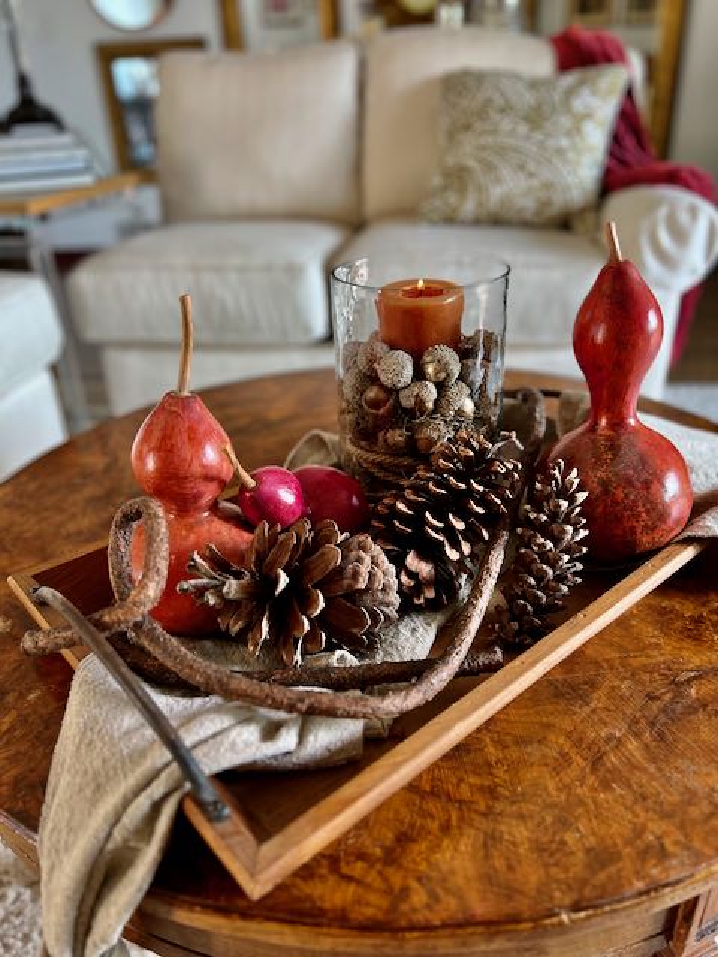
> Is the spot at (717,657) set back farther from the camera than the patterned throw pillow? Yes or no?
No.
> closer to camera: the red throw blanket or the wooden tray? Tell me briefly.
The closer one is the wooden tray.
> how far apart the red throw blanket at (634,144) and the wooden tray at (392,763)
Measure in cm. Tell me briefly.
Estimated: 192.0 cm.
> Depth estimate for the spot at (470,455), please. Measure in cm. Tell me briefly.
The spot at (470,455) sits about 107.4 cm away.
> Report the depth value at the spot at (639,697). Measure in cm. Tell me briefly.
Estimated at 100.6 cm.
